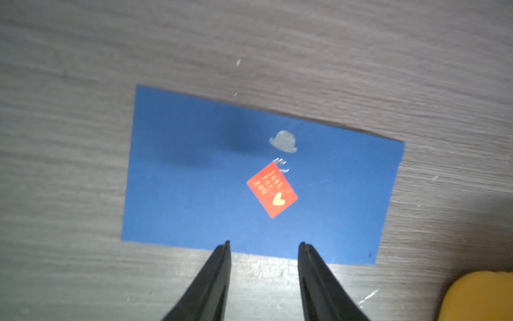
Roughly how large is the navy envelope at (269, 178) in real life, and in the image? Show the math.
True size ≈ 21.8 cm
Opposite edges: (129, 163), (392, 192)
Size in the image = sqrt((392 - 129)^2 + (192 - 163)^2) = 265 px
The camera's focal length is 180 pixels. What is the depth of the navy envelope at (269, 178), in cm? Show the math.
Distance from the camera = focal length * true size / size in the image = 180 * 21.8 / 265 = 14.8 cm
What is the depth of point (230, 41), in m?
0.131
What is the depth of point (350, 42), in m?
0.142
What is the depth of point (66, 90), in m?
0.122
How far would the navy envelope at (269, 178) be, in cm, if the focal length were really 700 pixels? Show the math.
Distance from the camera = focal length * true size / size in the image = 700 * 21.8 / 265 = 57.6 cm
